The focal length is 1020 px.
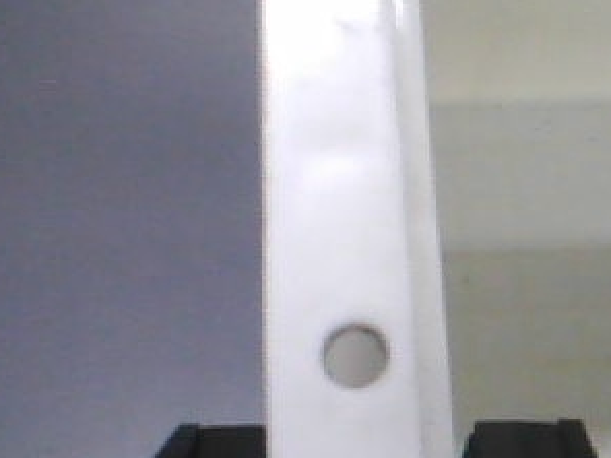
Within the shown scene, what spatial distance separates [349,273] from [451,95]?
80.3cm

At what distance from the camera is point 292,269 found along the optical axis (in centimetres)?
9.5

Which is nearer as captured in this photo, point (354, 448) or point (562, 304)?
point (354, 448)

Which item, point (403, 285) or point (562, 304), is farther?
point (562, 304)

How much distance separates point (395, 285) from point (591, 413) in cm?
71.9

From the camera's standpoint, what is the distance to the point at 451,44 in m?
0.608

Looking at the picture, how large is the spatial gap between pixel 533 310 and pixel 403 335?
796 millimetres

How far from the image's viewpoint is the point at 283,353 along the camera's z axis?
0.092 m

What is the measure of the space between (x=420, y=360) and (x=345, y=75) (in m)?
0.031

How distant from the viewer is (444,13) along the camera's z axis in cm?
49.1

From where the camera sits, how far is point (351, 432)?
0.089 meters

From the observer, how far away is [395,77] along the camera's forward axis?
0.105 meters

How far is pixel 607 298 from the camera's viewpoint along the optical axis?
873 mm

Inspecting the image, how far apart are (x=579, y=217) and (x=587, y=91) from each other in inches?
4.54

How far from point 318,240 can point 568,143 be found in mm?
909

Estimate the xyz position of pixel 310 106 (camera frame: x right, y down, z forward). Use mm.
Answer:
(1, -12, 104)

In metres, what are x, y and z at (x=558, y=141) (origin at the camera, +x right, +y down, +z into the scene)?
(0.243, -0.084, 0.970)

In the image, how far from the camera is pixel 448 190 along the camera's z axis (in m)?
0.971

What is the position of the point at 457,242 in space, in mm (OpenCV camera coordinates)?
(140, 13, 931)

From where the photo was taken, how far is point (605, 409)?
77.1cm
